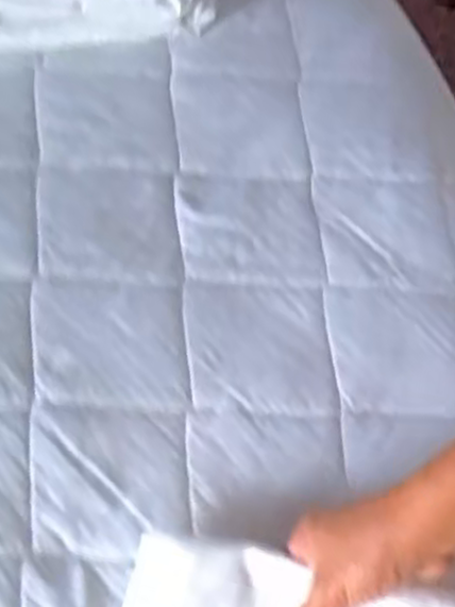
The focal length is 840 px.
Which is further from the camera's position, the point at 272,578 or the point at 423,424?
the point at 423,424

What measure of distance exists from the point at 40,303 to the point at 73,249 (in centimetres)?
4.8

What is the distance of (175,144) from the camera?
0.684 m

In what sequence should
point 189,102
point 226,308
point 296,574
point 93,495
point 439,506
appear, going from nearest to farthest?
point 439,506 → point 296,574 → point 93,495 → point 226,308 → point 189,102

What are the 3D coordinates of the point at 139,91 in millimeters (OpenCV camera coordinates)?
(-72, -176, 710)

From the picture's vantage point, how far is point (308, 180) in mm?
667

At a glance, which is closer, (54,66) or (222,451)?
(222,451)

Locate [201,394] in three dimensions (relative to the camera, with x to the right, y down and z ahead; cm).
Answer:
(-1.8, 6.4, 58.4)

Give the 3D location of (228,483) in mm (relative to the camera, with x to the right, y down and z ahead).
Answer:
(1, 119, 553)

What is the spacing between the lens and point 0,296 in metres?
0.612

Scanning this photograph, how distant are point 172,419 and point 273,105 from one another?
0.915 ft

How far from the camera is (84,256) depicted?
2.053 ft

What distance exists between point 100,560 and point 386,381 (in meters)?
0.228

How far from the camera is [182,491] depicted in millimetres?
552

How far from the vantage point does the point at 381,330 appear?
0.606 meters

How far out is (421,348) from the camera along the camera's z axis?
23.48 inches

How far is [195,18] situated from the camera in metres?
0.723

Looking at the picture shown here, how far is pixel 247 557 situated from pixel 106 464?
12.2 cm

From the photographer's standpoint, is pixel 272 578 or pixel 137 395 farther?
pixel 137 395

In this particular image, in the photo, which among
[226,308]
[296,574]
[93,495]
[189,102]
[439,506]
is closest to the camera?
[439,506]

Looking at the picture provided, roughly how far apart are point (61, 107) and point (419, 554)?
45.0 cm

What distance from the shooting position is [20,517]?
1.786 feet

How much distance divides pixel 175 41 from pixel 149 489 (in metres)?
0.384
